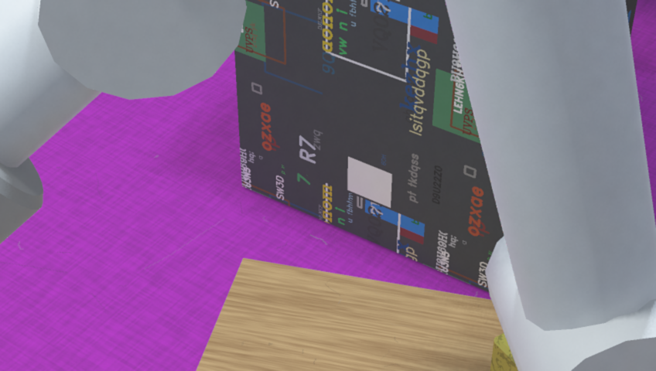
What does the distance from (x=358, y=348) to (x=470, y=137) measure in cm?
11.9

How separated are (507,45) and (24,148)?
15.2 centimetres

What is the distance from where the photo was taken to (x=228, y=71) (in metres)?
0.812

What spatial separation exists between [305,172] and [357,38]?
0.103 meters

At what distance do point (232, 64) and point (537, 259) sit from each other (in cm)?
47.5

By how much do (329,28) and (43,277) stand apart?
0.203 metres

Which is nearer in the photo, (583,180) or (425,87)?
(583,180)

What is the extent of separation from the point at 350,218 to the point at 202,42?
1.072ft

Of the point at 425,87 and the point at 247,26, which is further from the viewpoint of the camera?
the point at 247,26

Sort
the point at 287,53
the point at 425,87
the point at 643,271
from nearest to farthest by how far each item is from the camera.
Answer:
the point at 643,271
the point at 425,87
the point at 287,53

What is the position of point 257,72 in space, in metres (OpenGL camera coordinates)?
(-0.036, 0.059, -0.663)

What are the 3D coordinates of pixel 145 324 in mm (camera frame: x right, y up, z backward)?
(-93, -70, -646)

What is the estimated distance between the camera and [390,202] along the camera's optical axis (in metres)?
0.663

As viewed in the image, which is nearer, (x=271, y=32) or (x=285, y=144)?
(x=271, y=32)

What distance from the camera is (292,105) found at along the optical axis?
2.174ft

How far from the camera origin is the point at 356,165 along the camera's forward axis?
2.170 feet

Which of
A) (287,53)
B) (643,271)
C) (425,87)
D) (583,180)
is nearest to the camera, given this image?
(583,180)

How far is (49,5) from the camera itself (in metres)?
0.353

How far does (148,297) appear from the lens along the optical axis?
0.660m

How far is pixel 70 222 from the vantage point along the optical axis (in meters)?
0.704

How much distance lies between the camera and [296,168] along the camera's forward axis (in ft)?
2.262

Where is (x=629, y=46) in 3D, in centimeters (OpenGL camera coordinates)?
(7.9, 3.6, -33.4)

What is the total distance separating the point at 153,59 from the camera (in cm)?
37.1
